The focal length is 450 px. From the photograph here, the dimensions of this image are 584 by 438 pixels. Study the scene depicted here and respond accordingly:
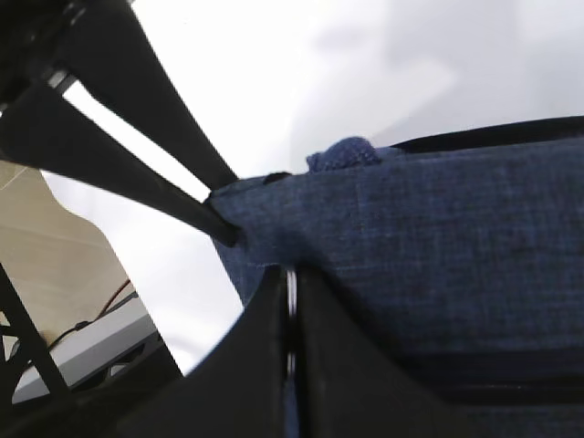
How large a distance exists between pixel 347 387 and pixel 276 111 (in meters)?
0.317

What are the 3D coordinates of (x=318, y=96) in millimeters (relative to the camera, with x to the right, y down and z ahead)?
(19, -85, 359)

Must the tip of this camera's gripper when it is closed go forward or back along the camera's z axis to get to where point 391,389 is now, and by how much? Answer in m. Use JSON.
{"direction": "back", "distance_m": 0.054}

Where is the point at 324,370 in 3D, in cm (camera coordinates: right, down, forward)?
(0.5, 2.7, 7.2)

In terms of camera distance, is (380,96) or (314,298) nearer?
(314,298)

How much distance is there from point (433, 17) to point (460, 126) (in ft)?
0.281

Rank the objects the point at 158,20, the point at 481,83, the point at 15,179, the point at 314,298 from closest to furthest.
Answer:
the point at 314,298 → the point at 481,83 → the point at 158,20 → the point at 15,179

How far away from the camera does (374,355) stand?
0.077 meters

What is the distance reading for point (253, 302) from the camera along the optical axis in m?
0.096

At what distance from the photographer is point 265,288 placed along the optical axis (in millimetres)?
101

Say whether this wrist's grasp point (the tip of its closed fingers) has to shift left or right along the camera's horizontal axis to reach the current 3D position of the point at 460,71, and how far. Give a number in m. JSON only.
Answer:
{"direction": "right", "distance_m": 0.123}

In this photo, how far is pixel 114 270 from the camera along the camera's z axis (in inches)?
52.05

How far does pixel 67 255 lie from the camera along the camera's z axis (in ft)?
4.510

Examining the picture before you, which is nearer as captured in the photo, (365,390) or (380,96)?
(365,390)

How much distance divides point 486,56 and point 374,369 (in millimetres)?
312

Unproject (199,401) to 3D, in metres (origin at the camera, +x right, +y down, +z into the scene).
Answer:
(-0.013, 0.028, 0.063)

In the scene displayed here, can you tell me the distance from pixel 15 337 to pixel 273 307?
494 mm

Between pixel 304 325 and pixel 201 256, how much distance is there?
29.5 cm

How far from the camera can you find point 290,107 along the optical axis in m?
0.364

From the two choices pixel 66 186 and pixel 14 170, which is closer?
pixel 66 186

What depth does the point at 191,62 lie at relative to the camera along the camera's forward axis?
0.394 m

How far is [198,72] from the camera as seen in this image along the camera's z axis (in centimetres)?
39.1

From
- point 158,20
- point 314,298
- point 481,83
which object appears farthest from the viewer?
point 158,20

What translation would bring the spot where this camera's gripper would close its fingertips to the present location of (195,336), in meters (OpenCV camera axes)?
(-0.080, 0.084, 0.248)

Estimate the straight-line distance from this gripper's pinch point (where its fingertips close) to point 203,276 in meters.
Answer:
0.264

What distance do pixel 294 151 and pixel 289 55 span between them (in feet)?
0.263

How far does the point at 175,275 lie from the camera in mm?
379
